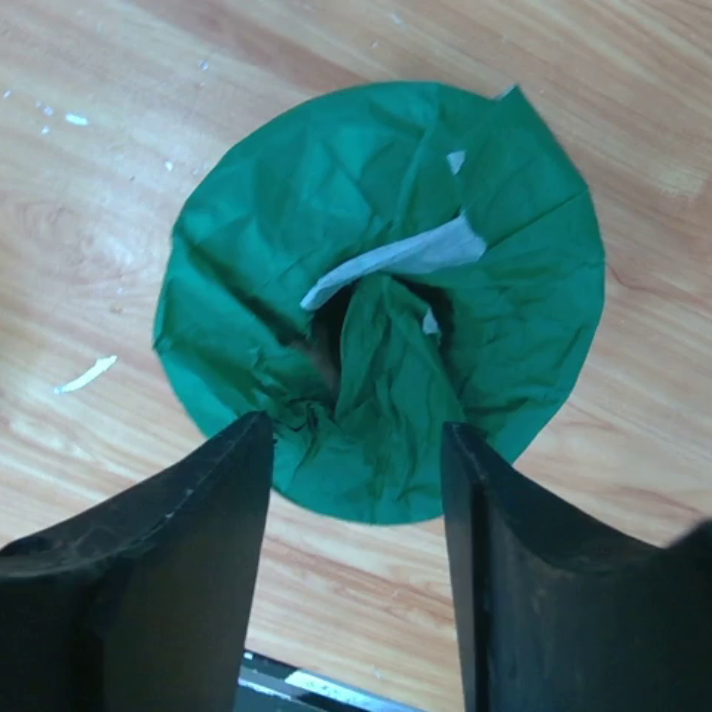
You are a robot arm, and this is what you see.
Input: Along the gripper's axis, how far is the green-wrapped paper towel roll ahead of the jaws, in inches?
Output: 0.8 in.
